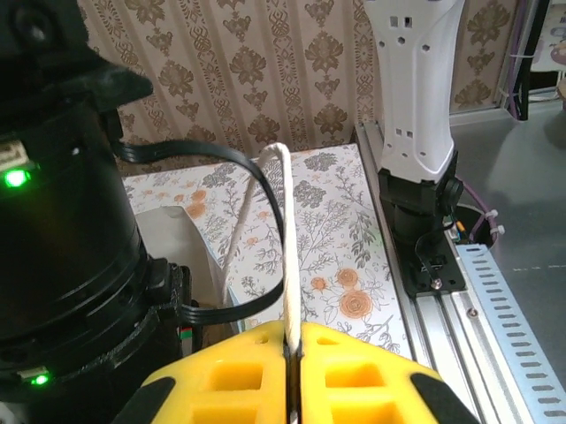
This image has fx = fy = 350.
Query: Moving your eyes upward from the bottom of the picture, which do you hit first: the arm shell or the motor?
Result: The motor.
Query: In the image, which direction should the motor be nudged to increase its distance from the arm shell, left or right?
Result: Left.
Query: If you're looking at the arm shell in the image and want to look at the motor next, which way do you shift your gaze, left or right?
Result: Left.
Query: If a radar at the camera scanned the scene, which of the arm shell or the motor would give the shorter echo delay?
Result: The motor.
